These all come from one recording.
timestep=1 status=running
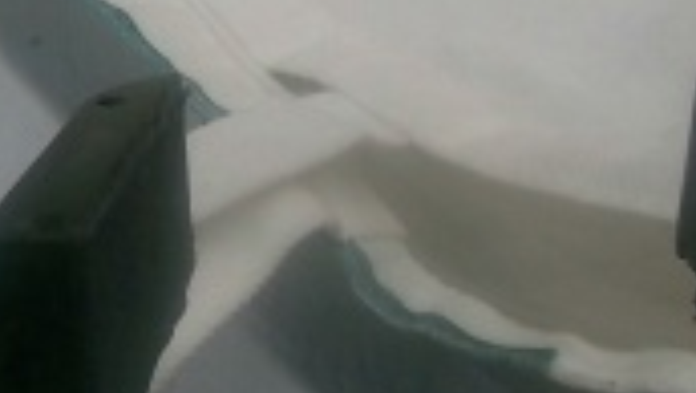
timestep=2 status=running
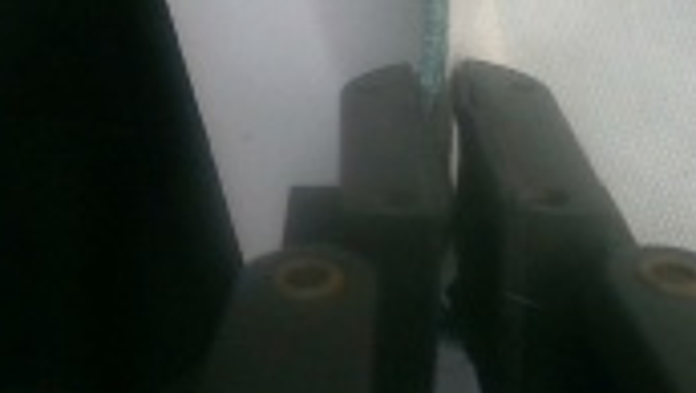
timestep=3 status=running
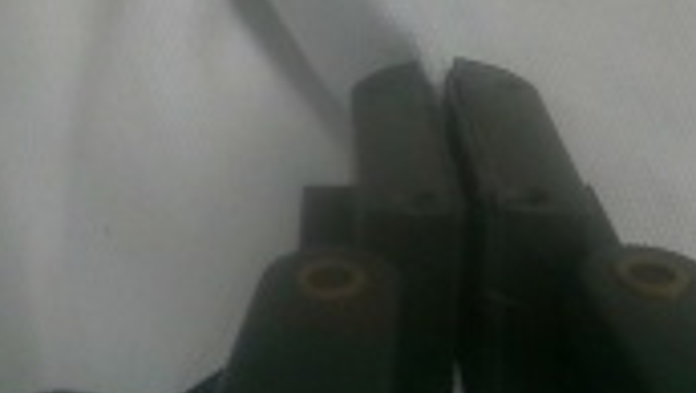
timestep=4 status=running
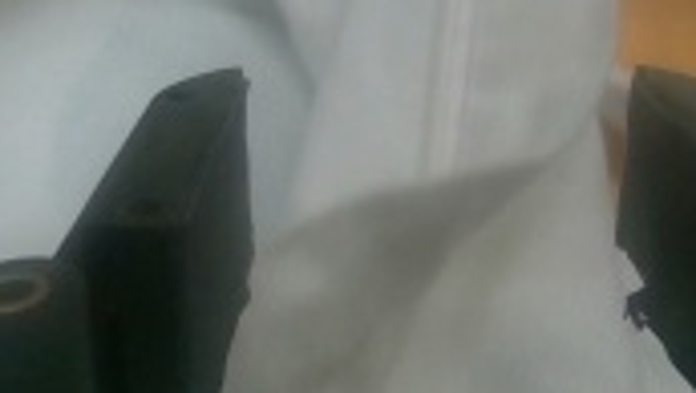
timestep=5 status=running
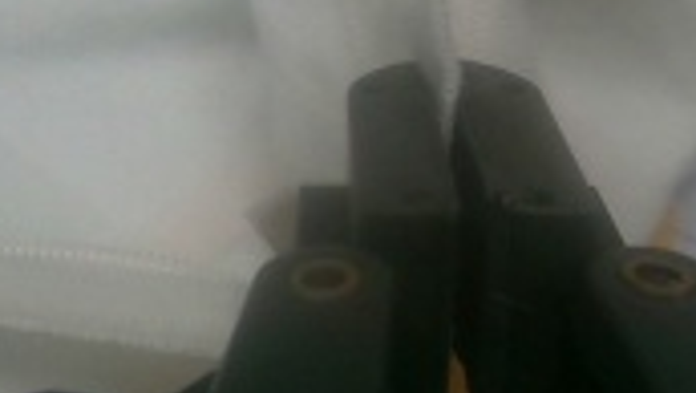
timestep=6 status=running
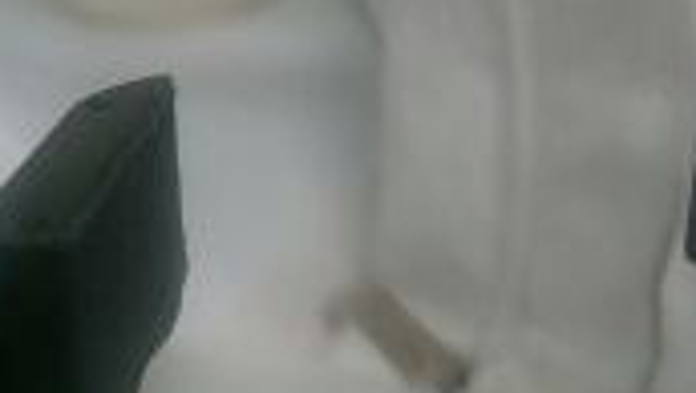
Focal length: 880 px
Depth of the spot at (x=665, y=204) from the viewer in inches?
approximately 4.3 inches
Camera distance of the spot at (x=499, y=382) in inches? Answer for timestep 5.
approximately 3.2 inches
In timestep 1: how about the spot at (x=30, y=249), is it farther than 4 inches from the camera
no
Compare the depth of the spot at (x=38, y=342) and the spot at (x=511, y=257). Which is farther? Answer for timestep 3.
the spot at (x=38, y=342)
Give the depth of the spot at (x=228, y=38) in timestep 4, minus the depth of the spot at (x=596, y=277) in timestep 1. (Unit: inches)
2.7 inches
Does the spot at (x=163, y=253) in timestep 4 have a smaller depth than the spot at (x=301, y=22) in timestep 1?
yes
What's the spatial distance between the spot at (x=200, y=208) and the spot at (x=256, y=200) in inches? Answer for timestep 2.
approximately 0.4 inches
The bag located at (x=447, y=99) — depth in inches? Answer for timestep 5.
approximately 4.1 inches
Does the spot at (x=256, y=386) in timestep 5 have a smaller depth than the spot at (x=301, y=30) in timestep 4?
yes
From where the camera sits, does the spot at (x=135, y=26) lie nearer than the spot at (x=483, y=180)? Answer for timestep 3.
no
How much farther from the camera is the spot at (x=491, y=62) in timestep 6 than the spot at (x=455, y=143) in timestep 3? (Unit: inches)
1.0 inches
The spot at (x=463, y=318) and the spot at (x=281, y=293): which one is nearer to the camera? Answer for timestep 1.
the spot at (x=463, y=318)
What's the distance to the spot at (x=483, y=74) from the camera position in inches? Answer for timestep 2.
approximately 4.1 inches
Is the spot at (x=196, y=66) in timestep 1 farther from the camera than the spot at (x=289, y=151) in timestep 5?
yes
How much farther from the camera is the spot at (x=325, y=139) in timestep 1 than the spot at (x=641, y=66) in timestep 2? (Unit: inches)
0.9 inches
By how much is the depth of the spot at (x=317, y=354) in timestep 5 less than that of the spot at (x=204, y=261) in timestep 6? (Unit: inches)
3.7 inches
